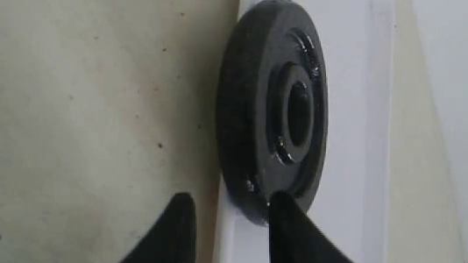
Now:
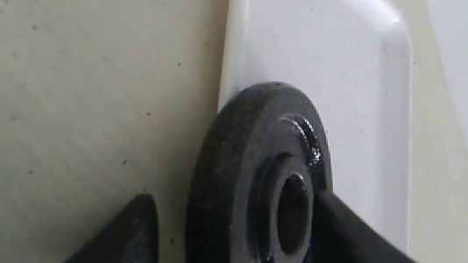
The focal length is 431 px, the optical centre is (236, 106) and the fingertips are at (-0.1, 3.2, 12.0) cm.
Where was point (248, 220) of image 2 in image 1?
[266, 114]
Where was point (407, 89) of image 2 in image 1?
[389, 45]
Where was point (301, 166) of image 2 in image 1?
[304, 75]
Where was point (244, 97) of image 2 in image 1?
[260, 6]
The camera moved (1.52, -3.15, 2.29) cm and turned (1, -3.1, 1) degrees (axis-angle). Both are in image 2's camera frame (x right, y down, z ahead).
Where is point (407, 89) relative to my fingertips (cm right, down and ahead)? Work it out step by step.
Match in image 1: (389, 45)
Lens distortion: small
With the camera's turn undone = (389, 45) rotated by (-1, 3.1, -1) degrees = (414, 49)
Shift in y = 49 - 89 = -40 px
Pixels from centre = 49 - 106 = -57 px
Depth = (focal length · move down - pixels from centre · move ahead) / shift = (431 · (-3.15) - (-57) · 2.29) / (-40) = (-1357.65 - (-130.53)) / (-40) = -1227.12 / (-40) = 30.7 cm
Right of the camera = (x - centre x) · depth / focal length = (407 - 236) · 30.7 / 431 = 12.2 cm
Down from the camera = (y - centre y) · depth / focal length = (89 - 106) · 30.7 / 431 = -1.2 cm
From the fingertips = (right, down, depth) - fingertips = (12.2, -1.2, 30.7) - (-0.1, 3.2, 12.0) = (12.3, -4.4, 18.7) cm
Between the fingers? no
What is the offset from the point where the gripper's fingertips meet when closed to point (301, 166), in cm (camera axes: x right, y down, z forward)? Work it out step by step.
Match in image 1: (304, 75)
Lens distortion: small
With the camera's turn undone = (304, 75) rotated by (-1, 3.1, -1) degrees = (328, 81)
Shift in y = 81 - 166 = -85 px
Pixels from centre = 81 - 106 = -25 px
Depth = (focal length · move down - pixels from centre · move ahead) / shift = (431 · (-3.15) - (-25) · 2.29) / (-85) = (-1357.65 - (-57.25)) / (-85) = -1300.4 / (-85) = 15.3 cm
Right of the camera = (x - centre x) · depth / focal length = (301 - 236) · 15.3 / 431 = 2.3 cm
Down from the camera = (y - centre y) · depth / focal length = (166 - 106) · 15.3 / 431 = 2.1 cm
From the fingertips = (right, down, depth) - fingertips = (2.3, 2.1, 15.3) - (-0.1, 3.2, 12.0) = (2.4, -1.1, 3.3) cm
Between the fingers? no
